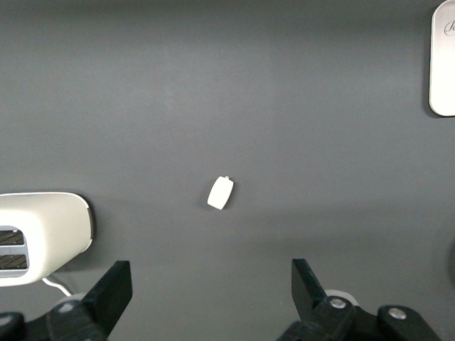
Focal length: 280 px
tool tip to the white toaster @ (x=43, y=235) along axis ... 27.6 cm
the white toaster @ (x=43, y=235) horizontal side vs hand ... left
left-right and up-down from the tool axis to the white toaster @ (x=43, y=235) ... 29.5 cm to the left / 6.3 cm down
